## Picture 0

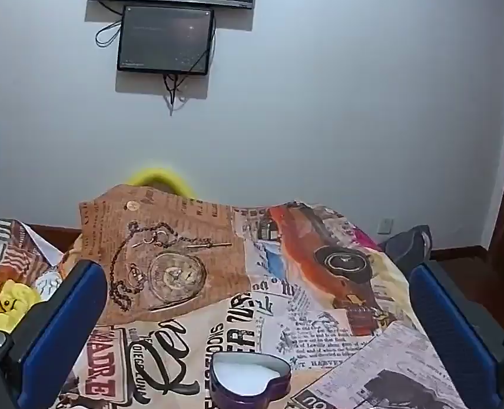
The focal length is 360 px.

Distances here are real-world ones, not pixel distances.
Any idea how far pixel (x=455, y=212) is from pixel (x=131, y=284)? I get 1.99 m.
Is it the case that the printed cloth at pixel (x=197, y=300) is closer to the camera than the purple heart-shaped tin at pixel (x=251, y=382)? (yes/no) No
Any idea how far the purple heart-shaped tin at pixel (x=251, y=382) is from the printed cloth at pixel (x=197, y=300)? I'd say 0.32 m.
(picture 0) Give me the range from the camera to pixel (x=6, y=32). Its depth is about 1.26 m.
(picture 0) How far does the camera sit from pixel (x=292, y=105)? Around 1.62 m.
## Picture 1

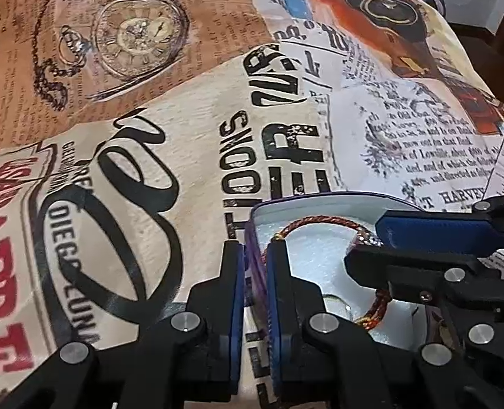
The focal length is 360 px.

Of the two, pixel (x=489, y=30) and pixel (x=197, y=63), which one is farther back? pixel (x=489, y=30)
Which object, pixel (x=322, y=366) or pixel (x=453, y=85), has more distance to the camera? The farther one is pixel (x=453, y=85).
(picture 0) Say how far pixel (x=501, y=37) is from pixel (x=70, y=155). The distance is about 2.55 m.
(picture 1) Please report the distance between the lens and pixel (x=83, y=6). The camera is 0.37 m from pixel (x=83, y=6).
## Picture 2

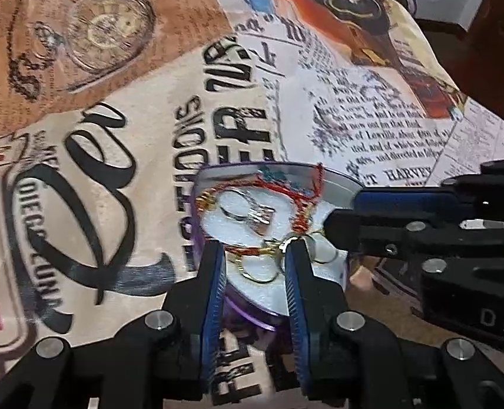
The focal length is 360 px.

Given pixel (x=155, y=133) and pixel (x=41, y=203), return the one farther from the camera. Pixel (x=155, y=133) is more distant.
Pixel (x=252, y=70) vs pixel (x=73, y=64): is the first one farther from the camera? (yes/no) No
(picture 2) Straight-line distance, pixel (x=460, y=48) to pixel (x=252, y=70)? Roughly 2.06 m in a straight line.
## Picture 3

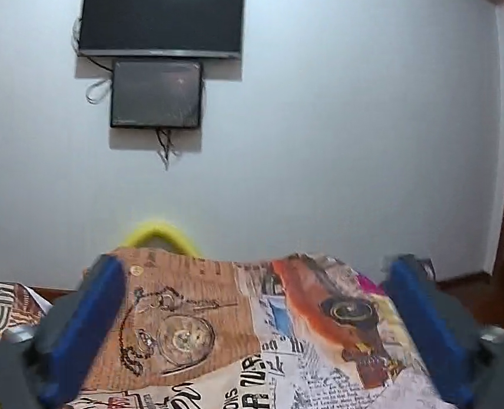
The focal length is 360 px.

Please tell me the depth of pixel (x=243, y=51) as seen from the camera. Depth: 1.53 m.
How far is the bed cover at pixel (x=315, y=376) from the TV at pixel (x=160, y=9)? Somewhere around 1.45 m.
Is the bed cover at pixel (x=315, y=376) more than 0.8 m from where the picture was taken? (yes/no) No
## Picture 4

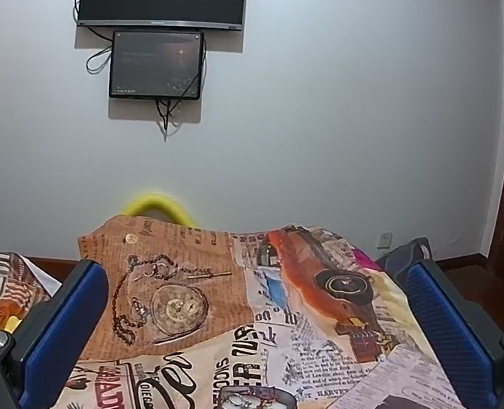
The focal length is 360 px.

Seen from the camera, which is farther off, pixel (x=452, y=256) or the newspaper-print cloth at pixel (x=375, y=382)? The farther one is pixel (x=452, y=256).
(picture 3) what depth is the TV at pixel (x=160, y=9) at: Its depth is about 1.35 m.
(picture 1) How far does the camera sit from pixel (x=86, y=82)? I'd say 0.38 m.
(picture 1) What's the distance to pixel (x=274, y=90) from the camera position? Around 0.26 m.
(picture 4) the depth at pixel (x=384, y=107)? Looks like 1.71 m.
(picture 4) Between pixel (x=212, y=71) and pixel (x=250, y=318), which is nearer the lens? Pixel (x=250, y=318) is closer to the camera.
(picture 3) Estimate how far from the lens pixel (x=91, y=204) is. 1.54 m.
